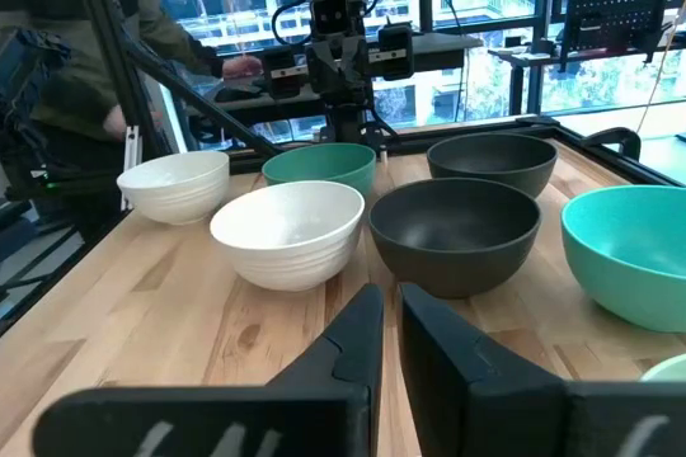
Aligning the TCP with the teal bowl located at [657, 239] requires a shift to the right.
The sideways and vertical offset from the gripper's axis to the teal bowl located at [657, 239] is 26 cm right and 8 cm down.
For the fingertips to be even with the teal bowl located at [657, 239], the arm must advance 24 cm.
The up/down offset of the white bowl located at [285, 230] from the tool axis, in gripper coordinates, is 11 cm down.
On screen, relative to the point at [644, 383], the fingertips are higher.
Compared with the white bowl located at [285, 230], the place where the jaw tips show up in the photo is lower.
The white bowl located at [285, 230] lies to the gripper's left.
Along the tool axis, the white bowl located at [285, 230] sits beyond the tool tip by 35 cm.
